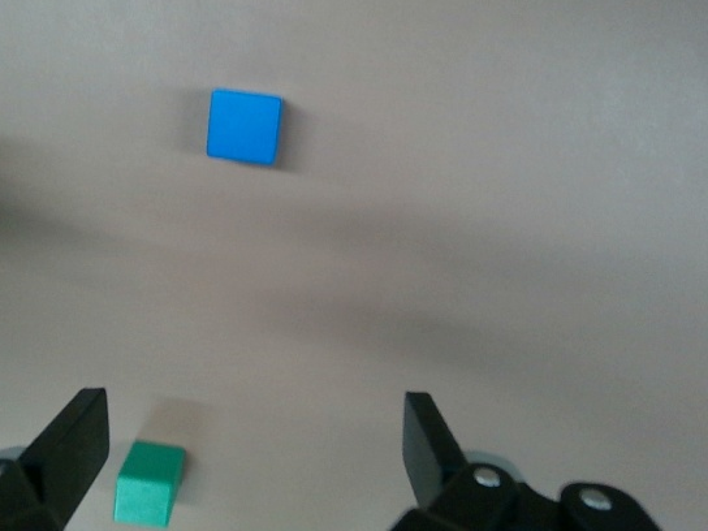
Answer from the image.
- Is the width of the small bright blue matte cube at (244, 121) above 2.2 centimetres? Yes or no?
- Yes.
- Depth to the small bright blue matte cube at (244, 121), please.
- 357 millimetres.
